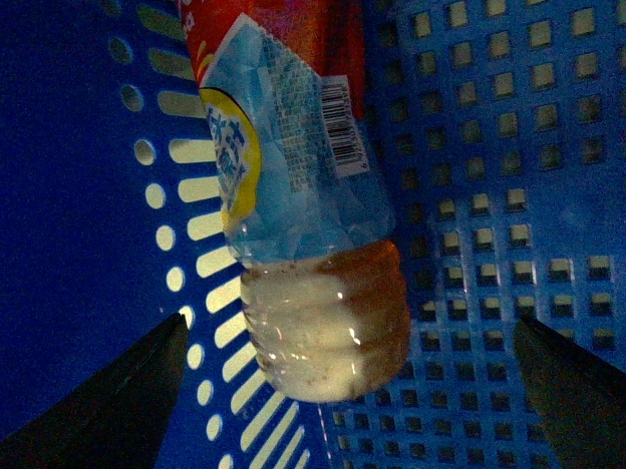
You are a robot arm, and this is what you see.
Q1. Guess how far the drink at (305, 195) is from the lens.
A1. 119mm.

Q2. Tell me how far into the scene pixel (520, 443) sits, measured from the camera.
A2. 170mm.

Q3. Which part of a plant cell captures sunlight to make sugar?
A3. The chloroplast

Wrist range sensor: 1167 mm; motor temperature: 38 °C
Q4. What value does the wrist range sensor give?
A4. The wrist range sensor reads 1167 mm.

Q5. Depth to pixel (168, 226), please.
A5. 130mm.

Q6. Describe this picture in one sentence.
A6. A plastic bottle with a red, light blue and yellow label lies in a blue plastic basket with holes in it, with dark gripper fingers at both sides of the view.

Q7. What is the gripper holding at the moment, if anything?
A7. Nothing, as far as can be seen

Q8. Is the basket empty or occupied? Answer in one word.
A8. Occupied

